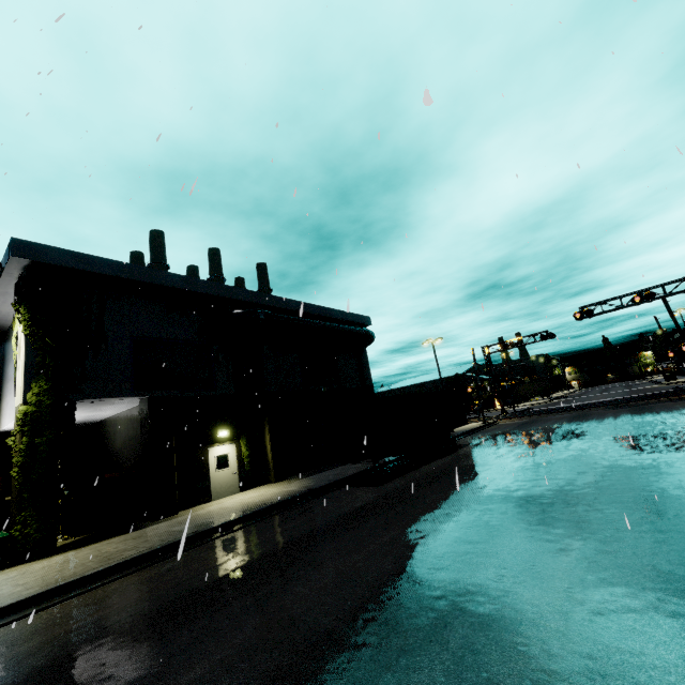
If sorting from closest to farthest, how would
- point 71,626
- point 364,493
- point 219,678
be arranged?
1. point 219,678
2. point 71,626
3. point 364,493

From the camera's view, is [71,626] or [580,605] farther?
[71,626]

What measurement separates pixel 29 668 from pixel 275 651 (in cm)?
400

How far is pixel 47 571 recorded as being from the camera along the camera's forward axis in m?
9.26

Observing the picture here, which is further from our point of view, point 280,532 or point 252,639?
point 280,532

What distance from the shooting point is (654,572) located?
4.86m

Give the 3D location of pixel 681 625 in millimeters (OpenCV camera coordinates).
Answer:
(3740, 3125, 3781)

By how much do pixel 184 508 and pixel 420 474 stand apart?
33.9 ft

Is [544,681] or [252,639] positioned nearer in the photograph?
[544,681]

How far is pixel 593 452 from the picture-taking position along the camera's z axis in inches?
526

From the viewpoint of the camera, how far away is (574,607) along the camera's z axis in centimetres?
440

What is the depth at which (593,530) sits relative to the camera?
652 centimetres

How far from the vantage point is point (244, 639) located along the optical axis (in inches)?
196

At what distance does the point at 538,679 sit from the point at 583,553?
3092 mm

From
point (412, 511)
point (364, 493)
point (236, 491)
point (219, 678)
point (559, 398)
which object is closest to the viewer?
point (219, 678)

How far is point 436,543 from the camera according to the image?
7.23 metres

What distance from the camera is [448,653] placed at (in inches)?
157

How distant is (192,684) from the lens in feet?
13.8

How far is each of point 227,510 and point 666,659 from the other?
12.9 meters

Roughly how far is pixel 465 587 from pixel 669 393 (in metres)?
37.6

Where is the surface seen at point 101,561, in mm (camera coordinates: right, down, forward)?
(-6540, 5931, 9281)

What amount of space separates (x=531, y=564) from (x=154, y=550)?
30.8 ft

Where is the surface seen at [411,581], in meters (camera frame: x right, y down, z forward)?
(1.17, 4.04, 5.79)
